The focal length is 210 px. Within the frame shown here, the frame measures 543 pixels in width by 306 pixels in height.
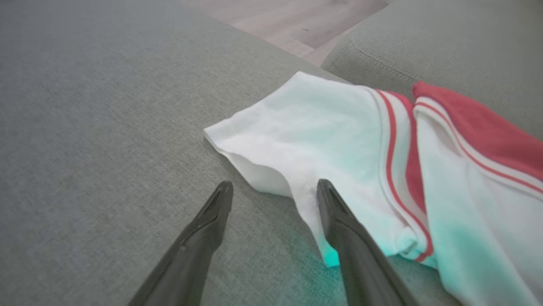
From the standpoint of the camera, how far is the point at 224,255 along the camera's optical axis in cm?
10.0

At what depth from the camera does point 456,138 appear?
11.8 centimetres

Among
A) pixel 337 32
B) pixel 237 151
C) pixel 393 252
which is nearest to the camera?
pixel 393 252

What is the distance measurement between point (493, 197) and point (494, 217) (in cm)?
1.2

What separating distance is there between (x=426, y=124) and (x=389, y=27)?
0.381 metres

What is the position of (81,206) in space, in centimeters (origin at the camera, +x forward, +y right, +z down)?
(10.5, -9.8, 1.9)

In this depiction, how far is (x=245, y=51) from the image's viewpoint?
0.226 meters

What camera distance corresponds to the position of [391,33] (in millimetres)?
367

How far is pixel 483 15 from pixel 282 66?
641 mm

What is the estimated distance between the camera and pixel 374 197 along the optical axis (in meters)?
0.117

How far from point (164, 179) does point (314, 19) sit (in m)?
1.454

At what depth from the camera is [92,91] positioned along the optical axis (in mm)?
153

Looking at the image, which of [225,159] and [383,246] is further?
[225,159]

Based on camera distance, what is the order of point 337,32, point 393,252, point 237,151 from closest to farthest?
1. point 393,252
2. point 237,151
3. point 337,32

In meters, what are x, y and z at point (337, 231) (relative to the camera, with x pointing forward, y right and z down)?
(0.080, 0.025, 0.023)

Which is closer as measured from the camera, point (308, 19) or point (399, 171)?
point (399, 171)

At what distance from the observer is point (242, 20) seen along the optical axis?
3.607ft

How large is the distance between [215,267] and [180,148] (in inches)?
2.97

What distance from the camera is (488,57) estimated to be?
1.134 ft

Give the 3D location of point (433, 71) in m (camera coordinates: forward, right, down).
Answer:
(0.326, 0.259, -0.158)

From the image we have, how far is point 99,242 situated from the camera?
9.7 centimetres

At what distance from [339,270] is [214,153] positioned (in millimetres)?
97
